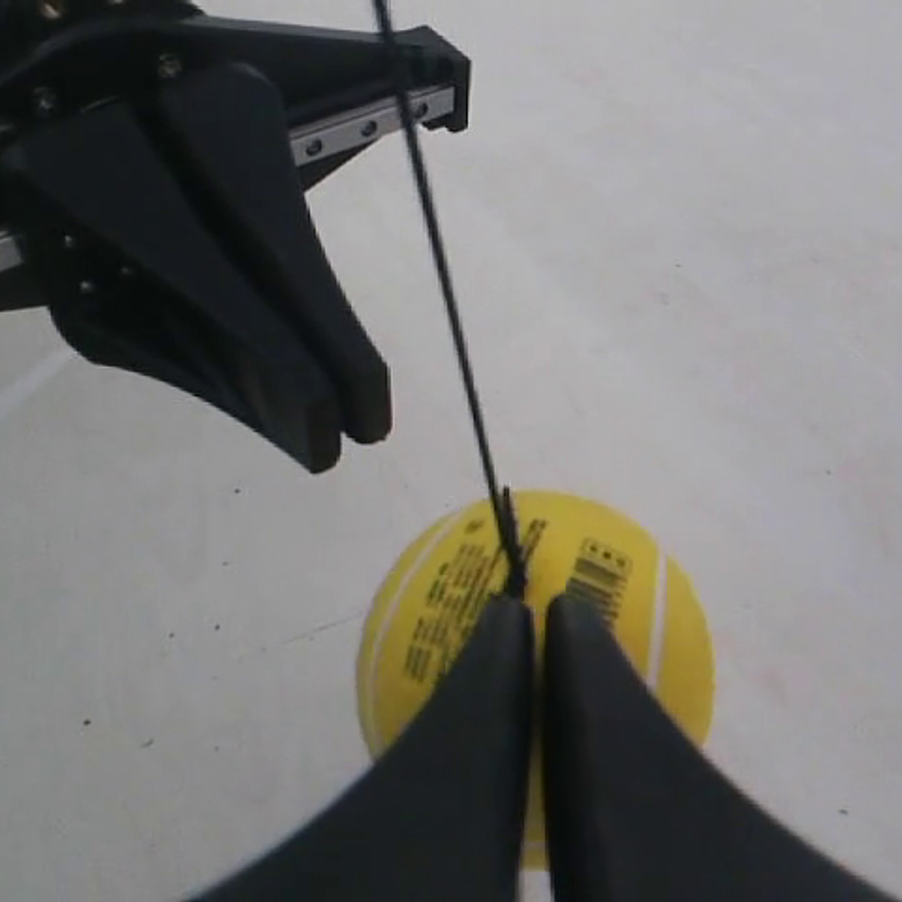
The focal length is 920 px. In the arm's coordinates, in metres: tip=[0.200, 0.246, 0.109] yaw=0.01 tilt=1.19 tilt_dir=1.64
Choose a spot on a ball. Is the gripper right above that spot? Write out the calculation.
Ball: pixel (585, 549)
Spot straight below the gripper: below the image
Offset right in the image ≈ 0.007 m
Offset up in the image ≈ 0.011 m
Image right, in the arm's axes = (cos(yaw), sin(yaw)) = (cos(0.01), sin(0.01)) = (1.000, 0.010)
Image up, in the arm's axes = (-sin(yaw), cos(yaw)) = (-0.010, 1.000)
Move = offset right × image right + offset up × image up = 0.007 × (1.000, 0.010) + 0.011 × (-0.010, 1.000) = (0.007, 0.011) m
Goal = tip + move = (0.200, 0.246) + (0.007, 0.011) = (0.207, 0.257) m
Distance to move = √(0.007² + 0.011²) = 0.013 m
Lined up (within 0.02 m)? 0.013 < 0.02, so yes
